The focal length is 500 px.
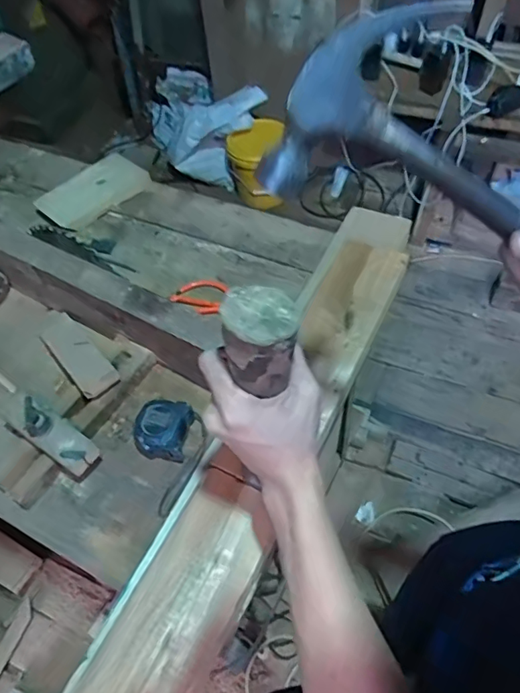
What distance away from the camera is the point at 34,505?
0.60 m

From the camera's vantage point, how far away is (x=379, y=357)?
1654 millimetres

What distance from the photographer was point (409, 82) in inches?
63.81

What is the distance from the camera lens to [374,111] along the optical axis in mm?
264

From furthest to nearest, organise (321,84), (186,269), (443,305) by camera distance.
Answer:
(443,305) → (186,269) → (321,84)

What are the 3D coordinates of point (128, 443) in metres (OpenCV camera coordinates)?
(-0.169, 0.125, 0.648)

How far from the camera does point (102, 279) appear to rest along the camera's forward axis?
0.68 m

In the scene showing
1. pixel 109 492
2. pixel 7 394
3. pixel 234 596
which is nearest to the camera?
pixel 234 596

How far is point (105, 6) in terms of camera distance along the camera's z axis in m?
2.21

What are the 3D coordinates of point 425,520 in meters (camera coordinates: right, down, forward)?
(0.450, 0.471, 1.362)

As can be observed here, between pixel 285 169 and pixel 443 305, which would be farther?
pixel 443 305

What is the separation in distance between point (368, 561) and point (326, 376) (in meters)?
0.91

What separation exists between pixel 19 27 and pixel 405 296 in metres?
1.98

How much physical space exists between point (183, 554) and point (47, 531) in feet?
0.69

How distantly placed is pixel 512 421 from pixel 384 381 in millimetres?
395

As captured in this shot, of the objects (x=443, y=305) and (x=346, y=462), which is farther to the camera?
(x=443, y=305)

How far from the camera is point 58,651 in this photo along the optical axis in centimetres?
114.2

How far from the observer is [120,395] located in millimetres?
674

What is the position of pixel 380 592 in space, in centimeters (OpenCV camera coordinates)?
(29.6, 60.3, 123.0)

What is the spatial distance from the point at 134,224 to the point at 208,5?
5.344 ft

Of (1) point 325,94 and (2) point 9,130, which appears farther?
(2) point 9,130

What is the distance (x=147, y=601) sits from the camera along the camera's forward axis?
17.73 inches

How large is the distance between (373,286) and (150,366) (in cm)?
32.3
